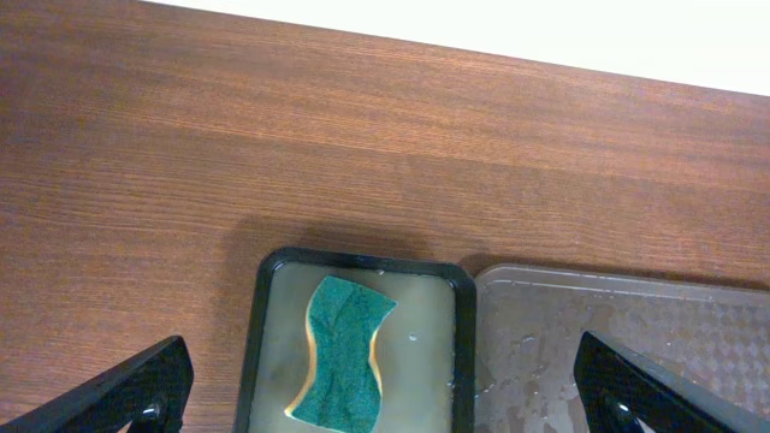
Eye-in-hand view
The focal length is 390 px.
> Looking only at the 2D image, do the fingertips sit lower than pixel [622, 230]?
Yes.
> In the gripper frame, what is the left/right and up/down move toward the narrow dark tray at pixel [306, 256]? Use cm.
It's 7.2 cm left and 11.6 cm down in the gripper's frame.
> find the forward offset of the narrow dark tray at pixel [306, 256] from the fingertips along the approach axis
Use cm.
Still 23.1 cm.
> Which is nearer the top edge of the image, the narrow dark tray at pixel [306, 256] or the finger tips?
The narrow dark tray at pixel [306, 256] is closer to the top edge than the finger tips.
